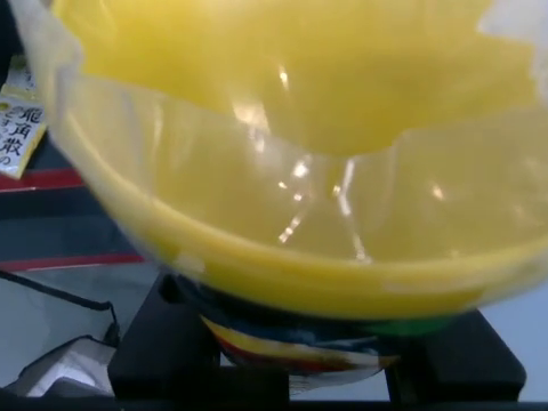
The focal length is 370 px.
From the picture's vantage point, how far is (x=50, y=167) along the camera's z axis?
0.712 metres

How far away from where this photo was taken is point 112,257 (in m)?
1.078

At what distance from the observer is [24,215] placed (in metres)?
1.069

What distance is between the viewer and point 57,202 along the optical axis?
109.1 centimetres

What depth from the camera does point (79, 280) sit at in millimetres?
1132

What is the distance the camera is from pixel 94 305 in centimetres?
108.5

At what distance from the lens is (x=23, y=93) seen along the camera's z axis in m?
0.746

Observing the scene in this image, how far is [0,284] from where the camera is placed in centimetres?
110.9

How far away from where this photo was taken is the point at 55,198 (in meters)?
1.076
